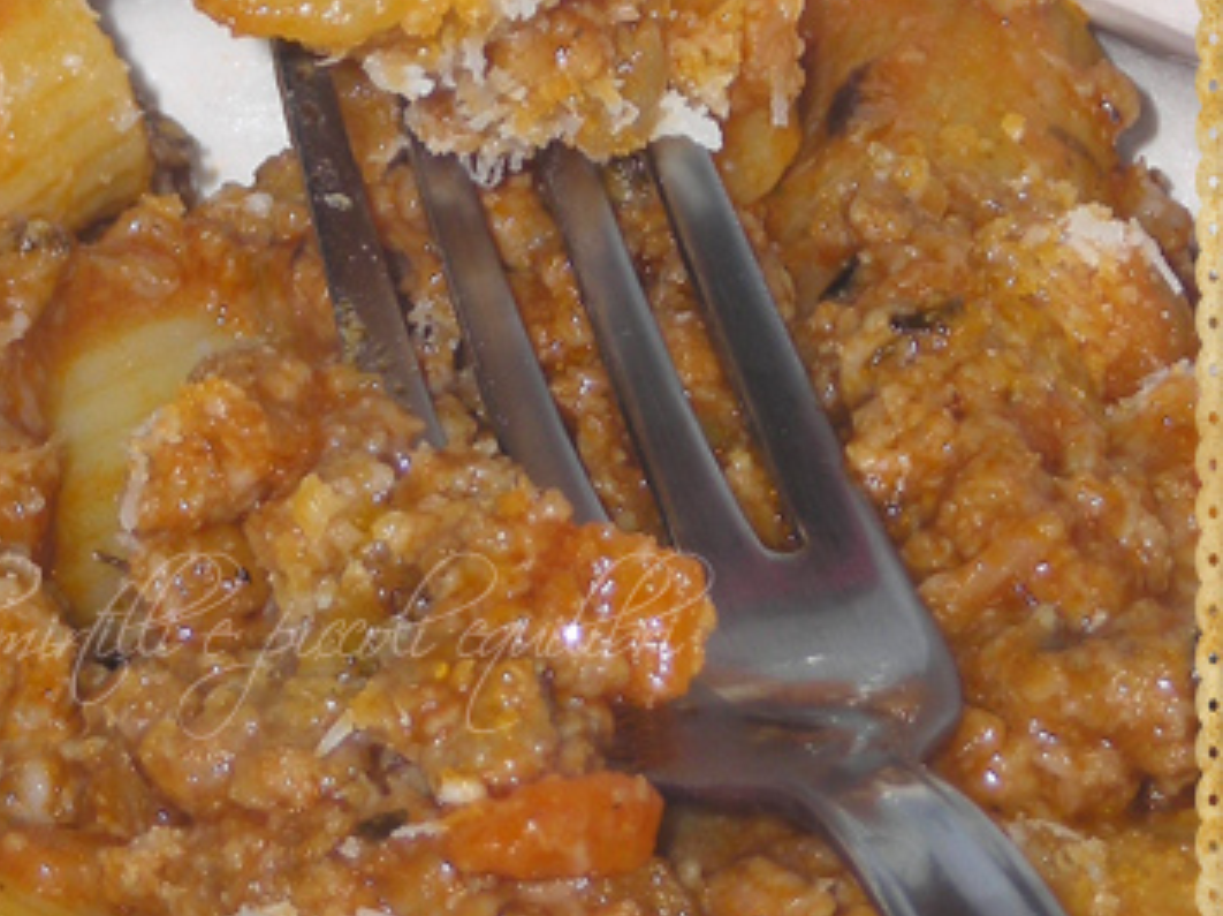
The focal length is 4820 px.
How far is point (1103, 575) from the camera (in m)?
0.33
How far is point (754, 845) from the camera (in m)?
0.32
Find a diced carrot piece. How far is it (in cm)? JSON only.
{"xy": [557, 827], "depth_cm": 31.0}
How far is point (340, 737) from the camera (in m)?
0.32
